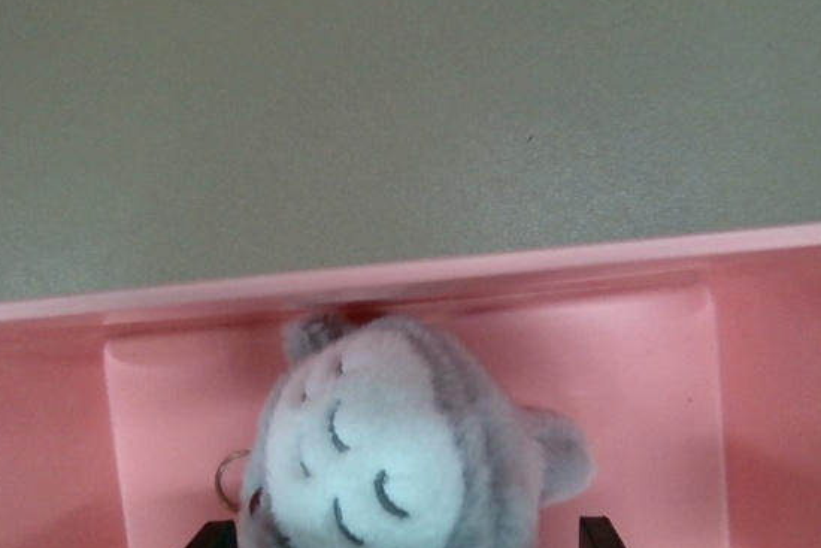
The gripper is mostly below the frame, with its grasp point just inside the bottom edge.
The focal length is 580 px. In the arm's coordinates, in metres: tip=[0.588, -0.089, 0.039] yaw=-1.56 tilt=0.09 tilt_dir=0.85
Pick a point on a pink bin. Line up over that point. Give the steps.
Pink bin: pixel (736, 372)
Where the gripper would land: (408, 529)
Error right in the image: about 0.102 m
Error up in the image: about 0.040 m
Image right, in the arm's axes = (cos(yaw), sin(yaw)) = (cos(-1.56), sin(-1.56)) = (0.011, -1.000)
Image up, in the arm's axes = (-sin(yaw), cos(yaw)) = (1.000, 0.011)
Move = error right * image right + error up * image up = 0.102 * (0.011, -1.000) + 0.040 * (1.000, 0.011) = (0.041, -0.102) m
Goal = tip + move = (0.588, -0.089) + (0.041, -0.102) = (0.629, -0.191) m
Length of the move = sqrt(0.041^2 + (-0.102)^2) = 0.110 m
Already lined up (within 0.02 m)? 0.110 >= 0.02, so no
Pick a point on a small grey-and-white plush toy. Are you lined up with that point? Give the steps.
Small grey-and-white plush toy: pixel (399, 480)
Where the gripper would land: (408, 529)
Error right in the image: about 0.002 m
Error up in the image: about 0.024 m
Image right, in the arm's axes = (cos(yaw), sin(yaw)) = (cos(-1.56), sin(-1.56)) = (0.011, -1.000)
Image up, in the arm's axes = (-sin(yaw), cos(yaw)) = (1.000, 0.011)
Move = error right * image right + error up * image up = 0.002 * (0.011, -1.000) + 0.024 * (1.000, 0.011) = (0.024, -0.002) m
Goal = tip + move = (0.588, -0.089) + (0.024, -0.002) = (0.612, -0.091) m
Length of the move = sqrt(0.024^2 + (-0.002)^2) = 0.024 m
Lined up (within 0.02 m)? 0.024 >= 0.02, so no
